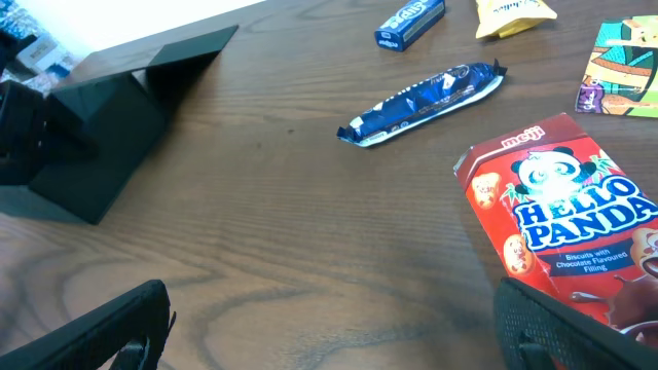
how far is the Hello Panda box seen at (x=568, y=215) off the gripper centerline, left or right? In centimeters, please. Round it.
right: 12 centimeters

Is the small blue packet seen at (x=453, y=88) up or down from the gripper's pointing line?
up

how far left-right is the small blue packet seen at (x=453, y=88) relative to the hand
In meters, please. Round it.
right: 0.10 meters

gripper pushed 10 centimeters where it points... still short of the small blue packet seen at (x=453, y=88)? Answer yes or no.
yes

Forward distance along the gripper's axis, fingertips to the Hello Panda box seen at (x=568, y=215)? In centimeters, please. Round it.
~7 centimeters

